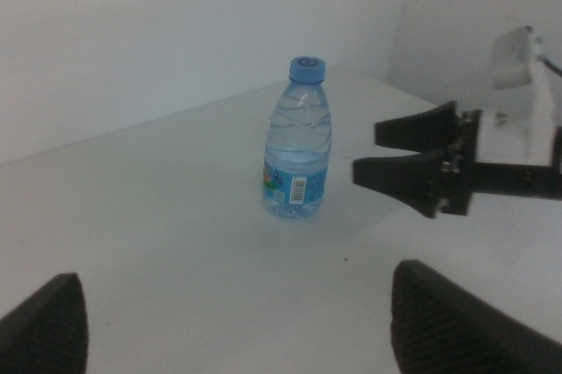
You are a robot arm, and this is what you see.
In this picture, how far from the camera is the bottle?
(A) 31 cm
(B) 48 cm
B
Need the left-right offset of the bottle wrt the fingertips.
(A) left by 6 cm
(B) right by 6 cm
B
